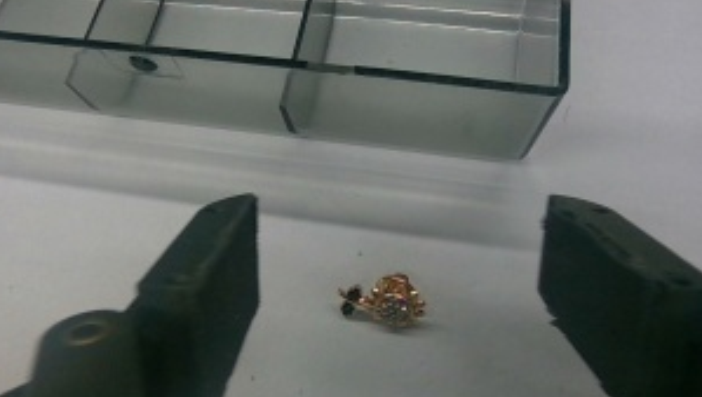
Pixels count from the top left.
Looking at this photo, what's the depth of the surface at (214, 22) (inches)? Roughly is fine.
7 in.
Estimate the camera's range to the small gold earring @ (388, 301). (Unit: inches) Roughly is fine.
5 in.
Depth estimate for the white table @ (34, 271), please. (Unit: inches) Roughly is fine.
6 in.
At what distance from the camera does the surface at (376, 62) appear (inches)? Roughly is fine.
6 in.
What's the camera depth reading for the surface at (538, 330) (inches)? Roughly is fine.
5 in.
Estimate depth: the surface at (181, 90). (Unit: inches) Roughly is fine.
5 in.
